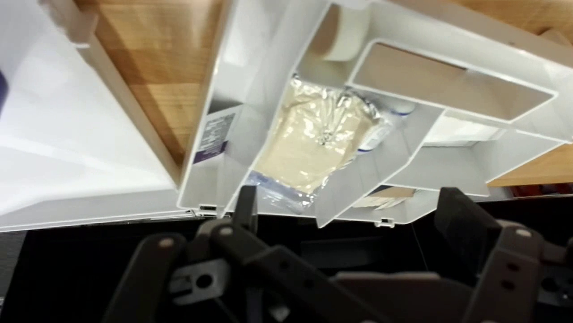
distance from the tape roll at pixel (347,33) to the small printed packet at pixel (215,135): 5.0 inches
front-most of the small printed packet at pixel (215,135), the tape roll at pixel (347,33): the tape roll
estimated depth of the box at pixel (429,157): 9.9 inches
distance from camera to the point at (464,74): 7.9 inches
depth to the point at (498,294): 3.1 inches
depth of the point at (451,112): 7.0 inches
